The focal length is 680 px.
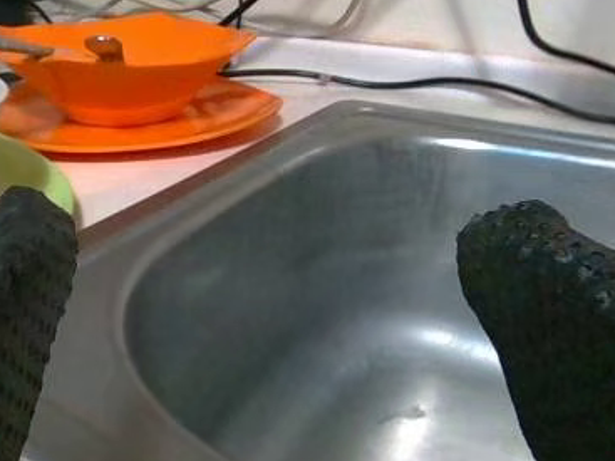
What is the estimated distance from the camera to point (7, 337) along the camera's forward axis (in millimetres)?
71

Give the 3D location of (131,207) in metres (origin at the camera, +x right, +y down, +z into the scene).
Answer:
(-0.090, -0.012, 0.334)

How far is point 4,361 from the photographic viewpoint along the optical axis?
0.071 meters

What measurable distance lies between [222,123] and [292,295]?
128mm

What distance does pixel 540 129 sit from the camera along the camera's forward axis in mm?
479

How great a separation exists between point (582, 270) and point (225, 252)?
0.955ft

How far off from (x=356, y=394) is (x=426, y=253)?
0.110 metres

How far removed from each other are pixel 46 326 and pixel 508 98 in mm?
506

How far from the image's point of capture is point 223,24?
0.565m

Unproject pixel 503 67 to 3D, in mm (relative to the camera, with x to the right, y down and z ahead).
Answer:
(153, -129, 544)

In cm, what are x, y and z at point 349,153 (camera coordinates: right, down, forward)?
(2.7, -5.2, 45.6)

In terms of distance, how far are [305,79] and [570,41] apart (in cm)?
21.0

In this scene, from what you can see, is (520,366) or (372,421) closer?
(520,366)

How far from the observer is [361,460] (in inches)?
17.20

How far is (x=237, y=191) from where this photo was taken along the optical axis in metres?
0.373

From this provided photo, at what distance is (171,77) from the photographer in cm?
41.2

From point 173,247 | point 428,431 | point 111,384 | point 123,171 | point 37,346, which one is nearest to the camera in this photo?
point 37,346

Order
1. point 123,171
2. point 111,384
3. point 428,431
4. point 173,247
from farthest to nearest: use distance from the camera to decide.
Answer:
point 428,431 > point 123,171 > point 173,247 > point 111,384

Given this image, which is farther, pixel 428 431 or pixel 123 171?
pixel 428 431

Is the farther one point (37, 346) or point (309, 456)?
point (309, 456)

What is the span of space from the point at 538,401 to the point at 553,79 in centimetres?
48.5

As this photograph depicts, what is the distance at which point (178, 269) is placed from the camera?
0.318 meters

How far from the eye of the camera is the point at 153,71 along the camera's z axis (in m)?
0.400
